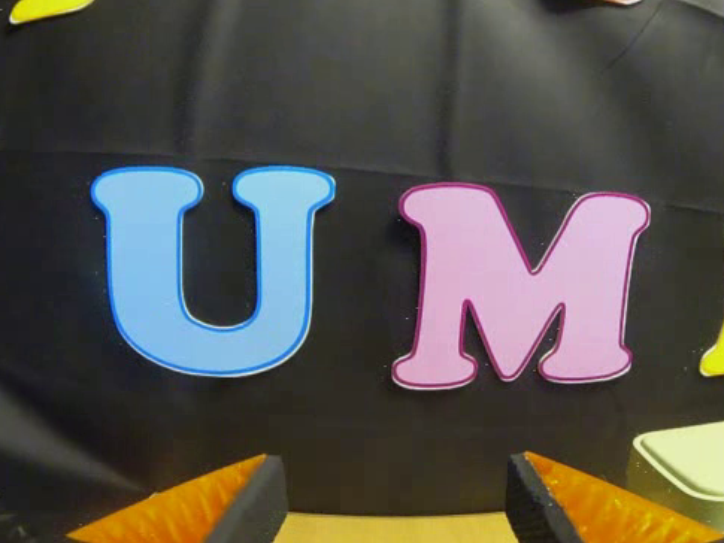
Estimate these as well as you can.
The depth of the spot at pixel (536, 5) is 0.558 m.
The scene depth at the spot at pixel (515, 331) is 0.599 m.
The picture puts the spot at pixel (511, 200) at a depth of 0.580 m.
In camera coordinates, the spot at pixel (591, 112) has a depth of 0.564 m.
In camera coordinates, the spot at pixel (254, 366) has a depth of 0.610 m.
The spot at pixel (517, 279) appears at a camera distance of 0.591 m.
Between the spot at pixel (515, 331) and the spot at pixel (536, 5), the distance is 0.531 m.
